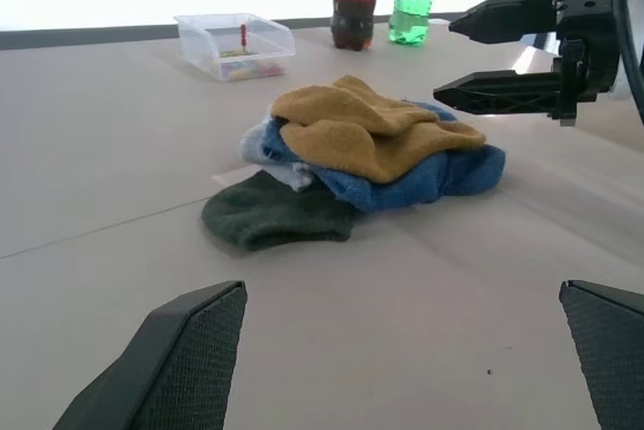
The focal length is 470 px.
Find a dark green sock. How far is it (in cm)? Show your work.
Position in the image: (257, 214)
Opposite edges: (201, 217), (342, 201)
Size in pixels = √((342 − 201)² + (217 − 201)²) = 142 px
Actual size ≈ 9.3 cm
Distance from the camera = focal length × actual size / size in pixels = 470 × 9.3 / 142 = 30.8 cm
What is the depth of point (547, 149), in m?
0.454
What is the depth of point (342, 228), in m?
0.311
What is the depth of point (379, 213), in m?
0.341
